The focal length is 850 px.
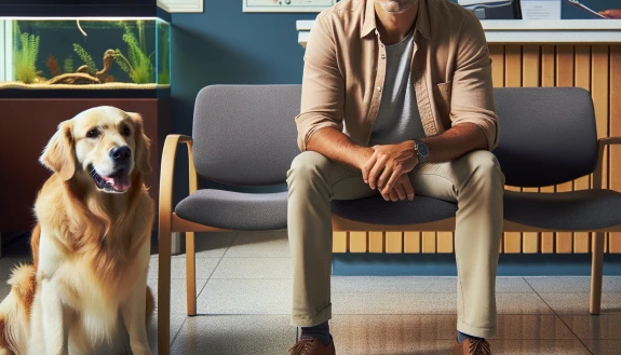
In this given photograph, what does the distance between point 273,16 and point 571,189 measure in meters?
2.40

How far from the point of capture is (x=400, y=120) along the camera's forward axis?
8.04ft

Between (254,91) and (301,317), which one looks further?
(254,91)

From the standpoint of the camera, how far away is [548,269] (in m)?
3.64

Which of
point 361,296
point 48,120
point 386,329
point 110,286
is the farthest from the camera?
point 48,120

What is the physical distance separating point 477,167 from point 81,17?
2576 millimetres

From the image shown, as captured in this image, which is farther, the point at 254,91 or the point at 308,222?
the point at 254,91

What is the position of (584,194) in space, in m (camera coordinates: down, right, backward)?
(0.05, 0.84, -2.60)

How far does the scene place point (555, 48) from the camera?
3.45 metres

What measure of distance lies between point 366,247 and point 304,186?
1430 mm

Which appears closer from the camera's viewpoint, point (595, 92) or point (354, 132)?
point (354, 132)

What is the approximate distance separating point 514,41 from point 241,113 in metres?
1.21

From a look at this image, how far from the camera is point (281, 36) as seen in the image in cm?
524

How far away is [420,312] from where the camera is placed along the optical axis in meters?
3.04

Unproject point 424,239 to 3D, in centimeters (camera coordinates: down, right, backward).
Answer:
(26, 49, -360)

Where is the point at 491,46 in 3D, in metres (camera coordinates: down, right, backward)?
(-0.54, 0.74, -3.45)

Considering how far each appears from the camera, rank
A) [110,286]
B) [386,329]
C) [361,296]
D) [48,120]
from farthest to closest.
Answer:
1. [48,120]
2. [361,296]
3. [386,329]
4. [110,286]

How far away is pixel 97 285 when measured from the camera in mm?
2136

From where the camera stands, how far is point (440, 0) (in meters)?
2.52

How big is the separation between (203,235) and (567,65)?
2.38m

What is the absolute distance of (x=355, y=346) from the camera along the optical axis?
2.61 m

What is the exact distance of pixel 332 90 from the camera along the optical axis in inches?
94.2

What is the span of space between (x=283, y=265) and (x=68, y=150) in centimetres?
196
